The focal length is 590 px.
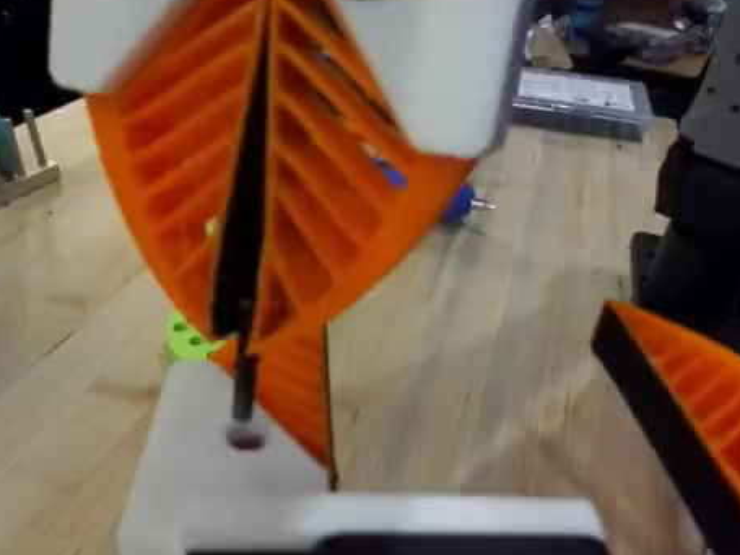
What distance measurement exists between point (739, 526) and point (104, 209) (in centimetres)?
54.1

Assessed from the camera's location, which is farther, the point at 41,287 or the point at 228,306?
the point at 41,287

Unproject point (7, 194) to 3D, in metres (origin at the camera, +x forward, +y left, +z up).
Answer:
(0.538, 0.343, 0.079)

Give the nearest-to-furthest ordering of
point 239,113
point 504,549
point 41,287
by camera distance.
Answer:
point 504,549 → point 239,113 → point 41,287

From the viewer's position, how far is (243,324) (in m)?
0.148

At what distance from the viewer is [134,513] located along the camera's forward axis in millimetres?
108

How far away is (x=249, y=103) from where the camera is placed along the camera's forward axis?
0.421 feet

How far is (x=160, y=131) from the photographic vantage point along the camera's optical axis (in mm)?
138

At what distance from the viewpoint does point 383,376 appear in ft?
1.315

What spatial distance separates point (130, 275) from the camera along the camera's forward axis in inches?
18.37

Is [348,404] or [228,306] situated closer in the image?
[228,306]

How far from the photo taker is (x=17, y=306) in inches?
16.61

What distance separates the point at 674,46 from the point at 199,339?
1.299 meters

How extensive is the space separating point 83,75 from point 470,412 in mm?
312

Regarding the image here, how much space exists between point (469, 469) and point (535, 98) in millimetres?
621

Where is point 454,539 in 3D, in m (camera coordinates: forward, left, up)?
(0.098, -0.014, -0.043)

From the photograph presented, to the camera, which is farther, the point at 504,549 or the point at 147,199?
the point at 147,199

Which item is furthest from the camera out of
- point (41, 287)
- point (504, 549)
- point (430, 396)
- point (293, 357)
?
point (41, 287)

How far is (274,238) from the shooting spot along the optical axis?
0.134 meters

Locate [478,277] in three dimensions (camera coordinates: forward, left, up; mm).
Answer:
(510, -91, 0)

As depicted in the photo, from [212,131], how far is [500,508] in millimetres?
99

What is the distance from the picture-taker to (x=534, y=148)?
754mm
